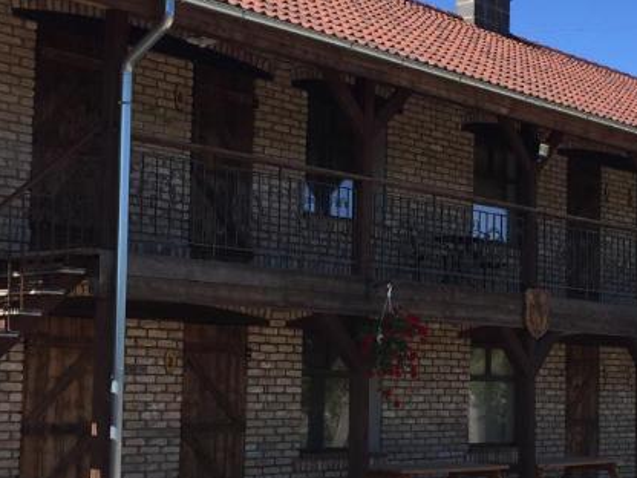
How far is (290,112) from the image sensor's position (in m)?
12.4

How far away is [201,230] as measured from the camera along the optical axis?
11350mm

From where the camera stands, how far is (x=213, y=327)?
452 inches

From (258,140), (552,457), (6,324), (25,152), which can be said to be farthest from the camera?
(552,457)

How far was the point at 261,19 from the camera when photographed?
947 cm

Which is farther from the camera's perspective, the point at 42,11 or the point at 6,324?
the point at 42,11

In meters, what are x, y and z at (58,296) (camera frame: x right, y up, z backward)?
(-1.83, -0.41, -8.68)

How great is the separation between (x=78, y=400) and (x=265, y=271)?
6.45 feet

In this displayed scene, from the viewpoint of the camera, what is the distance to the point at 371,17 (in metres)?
13.0

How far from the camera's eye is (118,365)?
29.2 feet

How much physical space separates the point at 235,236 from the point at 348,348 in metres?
1.57

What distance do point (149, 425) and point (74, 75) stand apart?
3100mm

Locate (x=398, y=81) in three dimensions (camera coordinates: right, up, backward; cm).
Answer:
(72, 140, -1094)

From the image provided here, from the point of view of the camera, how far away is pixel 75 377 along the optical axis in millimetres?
10384

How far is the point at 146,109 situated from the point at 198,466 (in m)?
3.28

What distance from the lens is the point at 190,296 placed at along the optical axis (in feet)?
31.2

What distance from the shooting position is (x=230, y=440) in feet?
37.8

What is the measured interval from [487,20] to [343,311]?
30.1 feet

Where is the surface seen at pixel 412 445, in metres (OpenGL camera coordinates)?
(1.04, -2.27, -13.34)

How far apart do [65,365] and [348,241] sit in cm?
360

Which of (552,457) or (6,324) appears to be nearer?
(6,324)

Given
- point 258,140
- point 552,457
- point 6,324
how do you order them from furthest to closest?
point 552,457
point 258,140
point 6,324

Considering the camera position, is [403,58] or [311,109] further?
[311,109]
